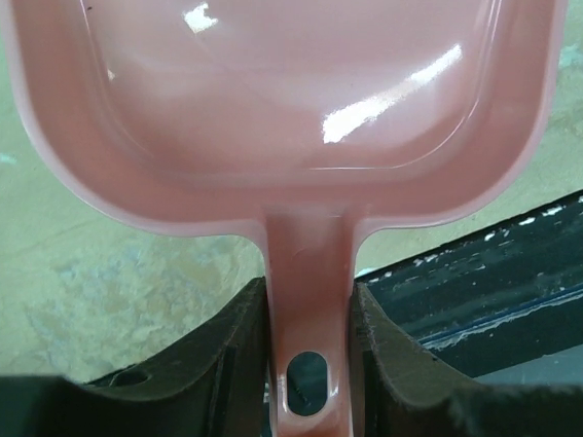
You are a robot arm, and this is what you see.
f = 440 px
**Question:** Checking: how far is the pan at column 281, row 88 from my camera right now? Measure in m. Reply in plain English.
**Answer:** The distance from the camera to the pan at column 281, row 88 is 0.150 m.

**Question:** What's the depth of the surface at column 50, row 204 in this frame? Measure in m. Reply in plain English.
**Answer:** The surface at column 50, row 204 lies at roughly 0.229 m from the camera.

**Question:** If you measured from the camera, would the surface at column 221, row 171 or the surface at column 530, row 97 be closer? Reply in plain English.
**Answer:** Looking at the surface at column 221, row 171 and the surface at column 530, row 97, what sits nearer the lens is the surface at column 530, row 97.

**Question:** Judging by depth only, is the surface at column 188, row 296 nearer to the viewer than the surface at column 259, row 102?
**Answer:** no

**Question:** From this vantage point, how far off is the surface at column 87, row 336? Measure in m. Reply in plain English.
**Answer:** The depth of the surface at column 87, row 336 is 0.283 m.

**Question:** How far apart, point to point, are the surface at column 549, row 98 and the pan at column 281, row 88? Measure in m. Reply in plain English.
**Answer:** Measured point to point, the surface at column 549, row 98 and the pan at column 281, row 88 are 0.083 m apart.

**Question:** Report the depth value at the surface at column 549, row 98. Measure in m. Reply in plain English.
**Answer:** The scene depth at the surface at column 549, row 98 is 0.116 m.

